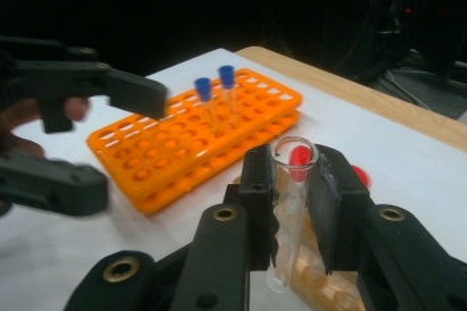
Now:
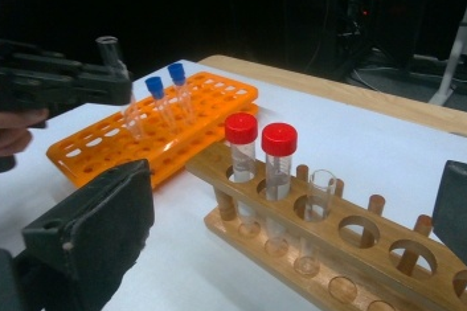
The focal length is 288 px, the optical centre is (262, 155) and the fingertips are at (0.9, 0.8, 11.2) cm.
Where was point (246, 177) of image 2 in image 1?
[295, 208]
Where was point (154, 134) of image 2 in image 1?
[194, 133]
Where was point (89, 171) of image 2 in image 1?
[128, 168]
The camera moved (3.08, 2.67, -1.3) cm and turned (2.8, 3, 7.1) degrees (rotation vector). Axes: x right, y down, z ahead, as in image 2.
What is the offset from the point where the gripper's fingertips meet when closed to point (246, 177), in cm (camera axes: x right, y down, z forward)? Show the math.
Match in image 1: (295, 208)
Lens distortion: small
With the camera's turn undone = (295, 208) rotated by (-2.8, -3, -7.1) degrees = (287, 219)
Parallax in y = 219 - 177 = 42 px
Pixels from centre = 219 - 155 = 64 px
Depth = (focal length * move down - pixels from centre * move ahead) / parallax = (288 * 2.67 - 64 * (-1.3)) / 42 = (768.96 - (-83.2)) / 42 = 852.16 / 42 = 20.3 cm
Right of the camera = (x - centre x) * depth / focal length = (246 - 262) * 20.3 / 288 = -1.1 cm
Down from the camera = (y - centre y) * depth / focal length = (177 - 155) * 20.3 / 288 = 1.6 cm
Offset = (right, down, depth) - fingertips = (-1.1, 1.6, 20.3) - (0.9, 0.8, 11.2) = (-2.0, 0.8, 9.1) cm
Between the fingers? no
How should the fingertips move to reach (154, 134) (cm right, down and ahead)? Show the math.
Match in image 1: (194, 133)
Lens distortion: small
With the camera's turn undone = (194, 133) rotated by (-2.8, -3, -7.1) degrees = (177, 156)
Parallax in x = 177 - 154 = 23 px
Pixels from centre = 177 - 262 = -85 px
Depth = (focal length * move right - pixels from centre * move ahead) / parallax = (288 * 3.08 - (-85) * (-1.3)) / 23 = (887.04 - 110.5) / 23 = 776.54 / 23 = 33.8 cm
Right of the camera = (x - centre x) * depth / focal length = (154 - 262) * 33.8 / 288 = -12.7 cm
Down from the camera = (y - centre y) * depth / focal length = (134 - 155) * 33.8 / 288 = -2.5 cm
Offset = (right, down, depth) - fingertips = (-12.7, -2.5, 33.8) - (0.9, 0.8, 11.2) = (-13.6, -3.3, 22.6) cm
Between the fingers? no
